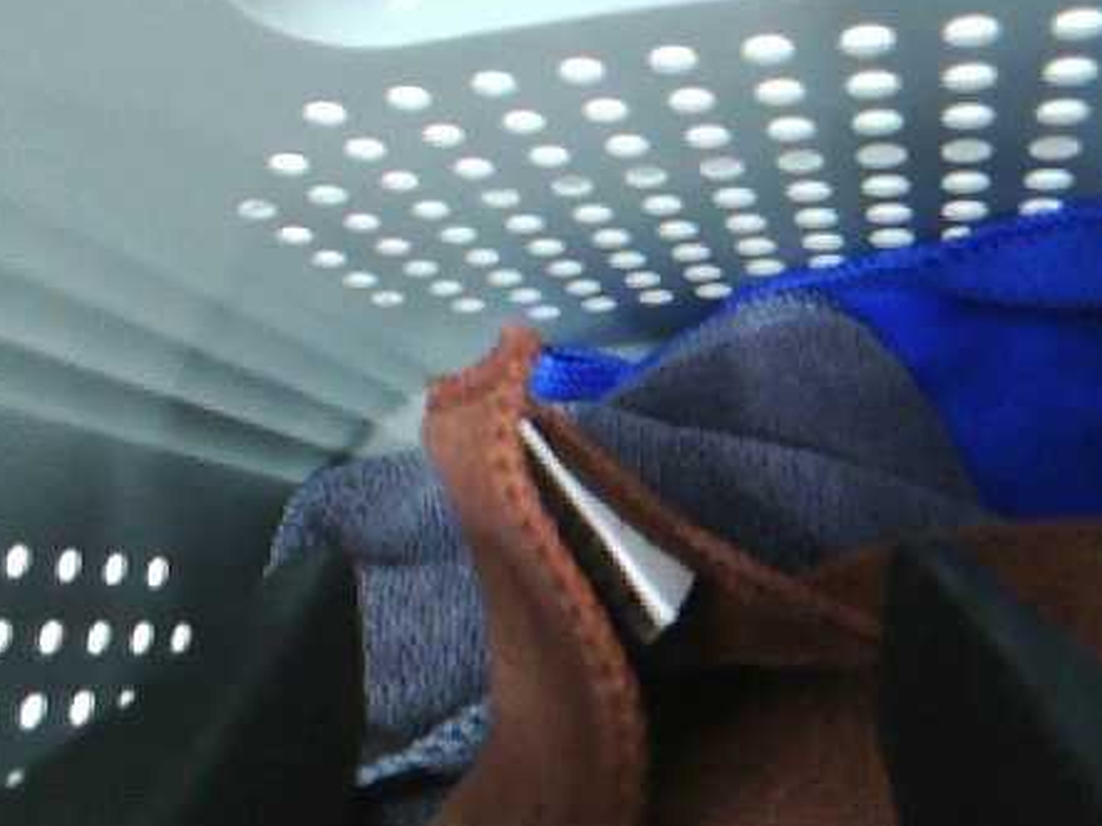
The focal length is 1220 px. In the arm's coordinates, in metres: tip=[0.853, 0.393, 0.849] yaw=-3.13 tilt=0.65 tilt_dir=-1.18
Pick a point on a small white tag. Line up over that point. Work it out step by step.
Small white tag: at (616, 549)
Going straight down, the gripper lands at: (635, 633)
Offset right in the picture ≈ -0.003 m
Offset up in the picture ≈ 0.009 m
Picture right, in the arm's axes = (cos(yaw), sin(yaw)) = (cos(-3.13), sin(-3.13)) = (-1.000, -0.012)
Picture up, in the arm's axes = (-sin(yaw), cos(yaw)) = (0.012, -1.000)
Move = offset right × picture right + offset up × picture up = -0.003 × (-1.000, -0.012) + 0.009 × (0.012, -1.000) = (0.003, -0.009) m
Goal = tip + move = (0.853, 0.393) + (0.003, -0.009) = (0.856, 0.384) m
Distance to move = √(0.003² + (-0.009)²) = 0.009 m
Lined up already (within 0.02 m)? 0.009 < 0.02, so yes
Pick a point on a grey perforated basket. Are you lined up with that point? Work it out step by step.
Grey perforated basket: at (78, 145)
Going straight down, the gripper lands at: (635, 633)
Offset right in the picture ≈ -0.064 m
Offset up in the picture ≈ 0.055 m
Picture right, in the arm's axes = (cos(yaw), sin(yaw)) = (cos(-3.13), sin(-3.13)) = (-1.000, -0.012)
Picture up, in the arm's axes = (-sin(yaw), cos(yaw)) = (0.012, -1.000)
Move = offset right × picture right + offset up × picture up = -0.064 × (-1.000, -0.012) + 0.055 × (0.012, -1.000) = (0.065, -0.054) m
Goal = tip + move = (0.853, 0.393) + (0.065, -0.054) = (0.918, 0.339) m
Distance to move = √(0.065² + (-0.054)²) = 0.085 m
Lined up (within 0.02 m)? 0.085 ≥ 0.02, so no
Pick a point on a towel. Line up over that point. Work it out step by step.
Towel: at (549, 767)
Going straight down, the gripper lands at: (635, 633)
Offset right in the picture ≈ -0.010 m
Offset up in the picture ≈ -0.014 m
Picture right, in the arm's axes = (cos(yaw), sin(yaw)) = (cos(-3.13), sin(-3.13)) = (-1.000, -0.012)
Picture up, in the arm's axes = (-sin(yaw), cos(yaw)) = (0.012, -1.000)
Move = offset right × picture right + offset up × picture up = -0.010 × (-1.000, -0.012) + (-0.014) × (0.012, -1.000) = (0.010, 0.014) m
Goal = tip + move = (0.853, 0.393) + (0.010, 0.014) = (0.863, 0.407) m
Distance to move = √(0.010² + 0.014²) = 0.017 m
Lined up already (within 0.02 m)? 0.017 < 0.02, so yes
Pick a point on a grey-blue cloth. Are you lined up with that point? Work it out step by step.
Grey-blue cloth: at (783, 427)
Going straight down, the gripper lands at: (635, 633)
Offset right in the picture ≈ 0.009 m
Offset up in the picture ≈ 0.030 m
Picture right, in the arm's axes = (cos(yaw), sin(yaw)) = (cos(-3.13), sin(-3.13)) = (-1.000, -0.012)
Picture up, in the arm's axes = (-sin(yaw), cos(yaw)) = (0.012, -1.000)
Move = offset right × picture right + offset up × picture up = 0.009 × (-1.000, -0.012) + 0.030 × (0.012, -1.000) = (-0.009, -0.030) m
Goal = tip + move = (0.853, 0.393) + (-0.009, -0.030) = (0.844, 0.363) m
Distance to move = √((-0.009)² + (-0.030)²) = 0.031 m
Lined up (within 0.02 m)? 0.031 ≥ 0.02, so no
